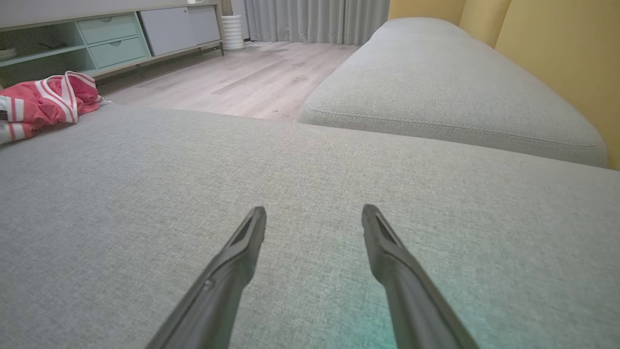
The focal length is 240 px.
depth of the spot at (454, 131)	39cm.
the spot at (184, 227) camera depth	16cm.
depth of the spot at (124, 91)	172cm.
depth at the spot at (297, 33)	327cm.
